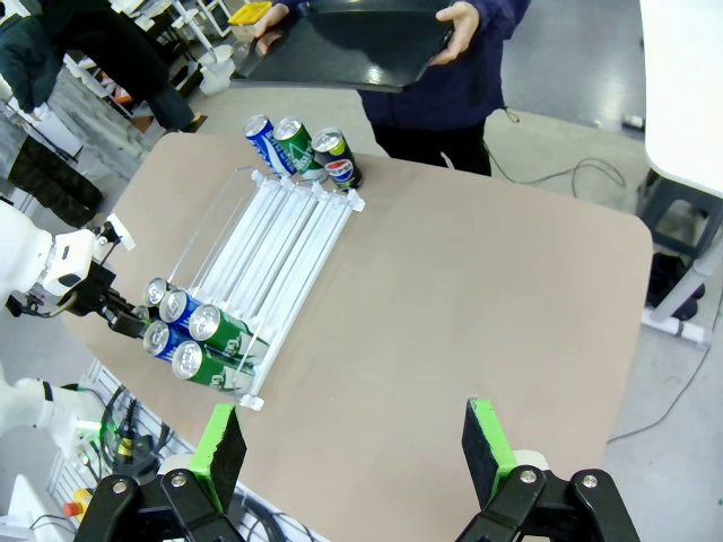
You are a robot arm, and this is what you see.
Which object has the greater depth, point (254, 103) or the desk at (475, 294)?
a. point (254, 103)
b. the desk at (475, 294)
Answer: a
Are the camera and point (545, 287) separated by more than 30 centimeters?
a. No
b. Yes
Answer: b
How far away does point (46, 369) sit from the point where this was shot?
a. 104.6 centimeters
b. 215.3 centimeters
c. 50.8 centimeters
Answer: b
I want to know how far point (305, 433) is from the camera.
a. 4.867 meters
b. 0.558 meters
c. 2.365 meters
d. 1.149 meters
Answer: b
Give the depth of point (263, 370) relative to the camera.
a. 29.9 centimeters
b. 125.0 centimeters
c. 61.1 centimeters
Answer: c
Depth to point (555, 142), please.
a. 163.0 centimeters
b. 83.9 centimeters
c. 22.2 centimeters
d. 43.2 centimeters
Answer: a
